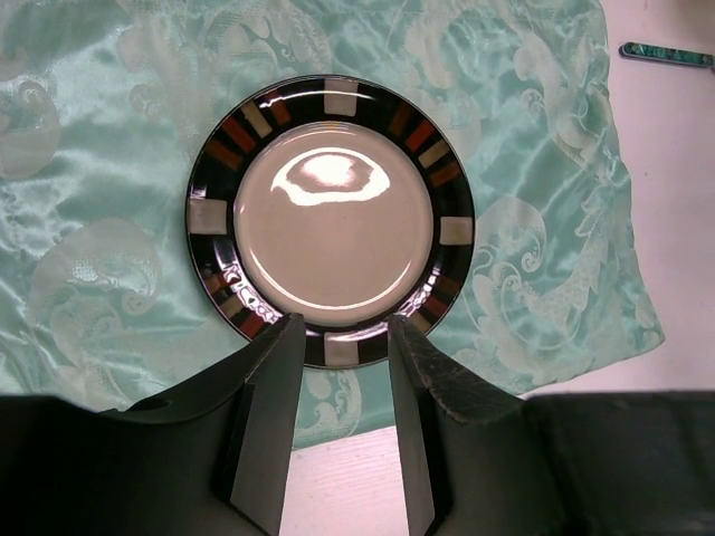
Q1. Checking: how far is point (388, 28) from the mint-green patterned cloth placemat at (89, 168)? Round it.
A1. 26 cm

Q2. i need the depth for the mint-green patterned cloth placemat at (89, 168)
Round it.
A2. 30 cm

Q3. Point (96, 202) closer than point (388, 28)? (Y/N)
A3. Y

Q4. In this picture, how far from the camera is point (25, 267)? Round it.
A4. 29 cm

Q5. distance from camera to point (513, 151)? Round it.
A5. 39 cm

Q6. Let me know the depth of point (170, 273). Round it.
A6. 32 cm

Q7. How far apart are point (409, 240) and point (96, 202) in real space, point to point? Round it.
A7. 23 cm

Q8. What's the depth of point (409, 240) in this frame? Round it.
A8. 36 cm

